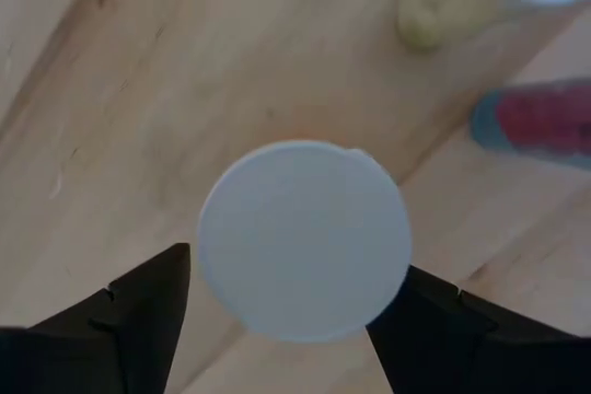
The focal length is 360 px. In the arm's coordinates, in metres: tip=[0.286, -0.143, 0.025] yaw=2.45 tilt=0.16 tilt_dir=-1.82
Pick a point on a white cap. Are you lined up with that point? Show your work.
White cap: pixel (304, 234)
Going straight down, the gripper lands at: (276, 262)
Error right in the picture ≈ 0.005 m
Error up in the picture ≈ 0.019 m
Picture right, in the arm's axes = (cos(yaw), sin(yaw)) = (cos(2.45), sin(2.45)) = (-0.770, 0.638)
Picture up, in the arm's axes = (-sin(yaw), cos(yaw)) = (-0.638, -0.770)
Move = error right · picture right + error up · picture up = 0.005 · (-0.770, 0.638) + 0.019 · (-0.638, -0.770) = (-0.016, -0.011) m
Target = tip + move = (0.286, -0.143) + (-0.016, -0.011) = (0.270, -0.154) m
Length of the move = √((-0.016)² + (-0.011)²) = 0.019 m
Lined up (within 0.02 m)? 0.019 < 0.02, so yes
